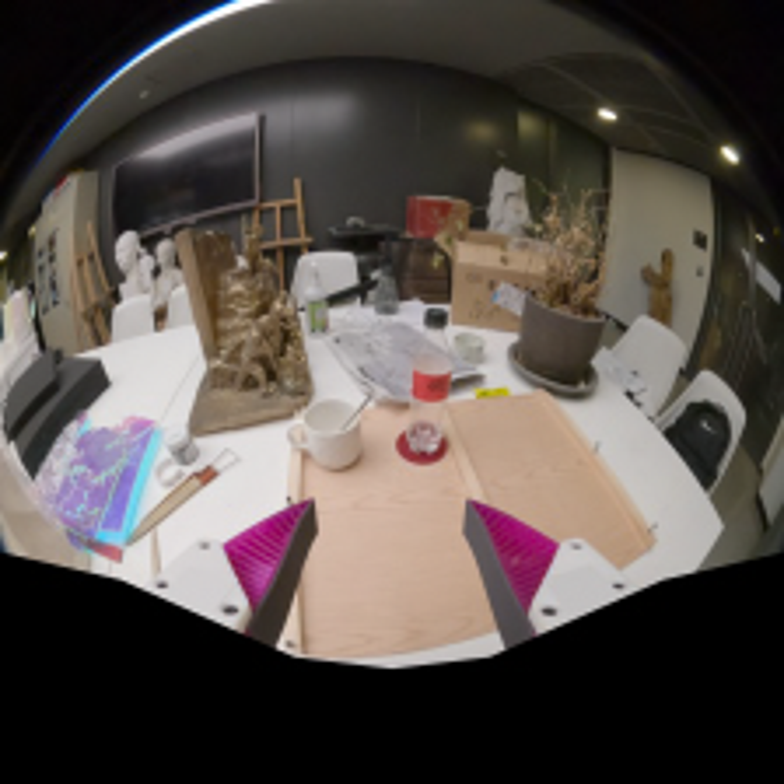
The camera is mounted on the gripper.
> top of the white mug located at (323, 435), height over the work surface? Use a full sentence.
The top of the white mug located at (323, 435) is 9.2 centimeters above the work surface.
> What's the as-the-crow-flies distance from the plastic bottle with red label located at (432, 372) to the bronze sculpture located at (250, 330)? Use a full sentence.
The direct distance between the plastic bottle with red label located at (432, 372) and the bronze sculpture located at (250, 330) works out to 42.4 centimeters.
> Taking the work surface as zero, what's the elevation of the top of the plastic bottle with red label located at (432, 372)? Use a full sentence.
The top of the plastic bottle with red label located at (432, 372) is 24.0 centimeters above the work surface.
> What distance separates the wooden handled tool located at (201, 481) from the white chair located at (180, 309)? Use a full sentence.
Measured point to point, the wooden handled tool located at (201, 481) and the white chair located at (180, 309) are 127.5 centimeters apart.
